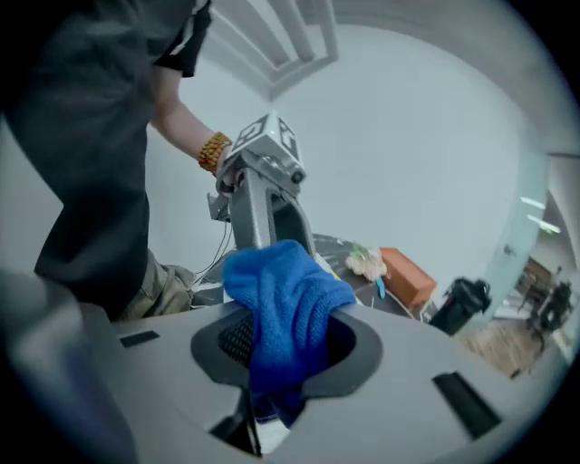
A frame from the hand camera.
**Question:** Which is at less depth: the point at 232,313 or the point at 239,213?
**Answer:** The point at 232,313, by the look of it.

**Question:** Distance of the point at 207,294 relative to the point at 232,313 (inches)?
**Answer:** My estimate is 12 inches.

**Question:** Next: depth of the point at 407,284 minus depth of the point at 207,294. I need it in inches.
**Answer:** The point at 407,284 is farther by 2 inches.

